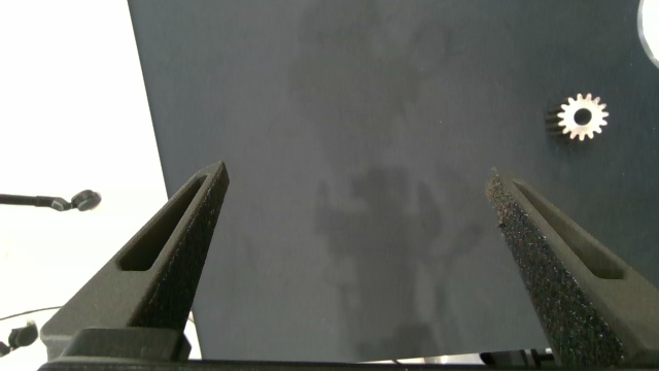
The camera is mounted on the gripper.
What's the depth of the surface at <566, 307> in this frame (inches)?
Approx. 3.2 in

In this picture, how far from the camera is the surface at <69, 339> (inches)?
Approx. 2.5 in

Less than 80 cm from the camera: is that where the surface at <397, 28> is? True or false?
True

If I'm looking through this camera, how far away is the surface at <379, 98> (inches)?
Approx. 13.8 in

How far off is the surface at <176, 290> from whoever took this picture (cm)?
Approx. 8.2 cm

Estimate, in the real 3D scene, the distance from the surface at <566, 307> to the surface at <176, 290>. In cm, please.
Approx. 9.6 cm

